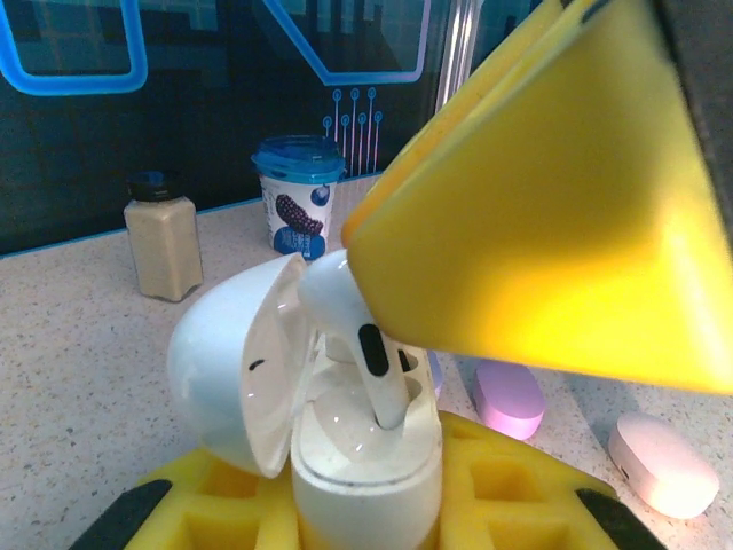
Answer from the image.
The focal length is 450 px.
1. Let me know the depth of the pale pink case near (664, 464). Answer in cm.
Roughly 24.5 centimetres.
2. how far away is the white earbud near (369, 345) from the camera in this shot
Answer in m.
0.061 metres, roughly.
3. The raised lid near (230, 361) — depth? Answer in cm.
Close to 5.9 centimetres.
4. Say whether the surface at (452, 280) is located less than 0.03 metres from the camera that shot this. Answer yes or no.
No
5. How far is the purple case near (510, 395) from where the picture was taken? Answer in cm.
About 28.4 centimetres from the camera.
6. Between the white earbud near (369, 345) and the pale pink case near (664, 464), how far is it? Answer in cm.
Around 26.5 centimetres.
